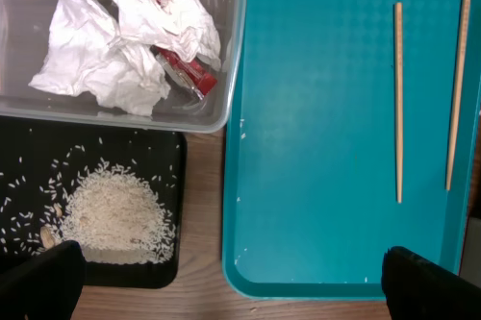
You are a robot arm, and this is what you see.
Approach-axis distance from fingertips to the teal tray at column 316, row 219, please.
24.3cm

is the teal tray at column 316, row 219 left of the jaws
no

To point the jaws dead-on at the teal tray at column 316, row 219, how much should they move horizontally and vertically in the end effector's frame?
right 10.2cm / down 18.2cm

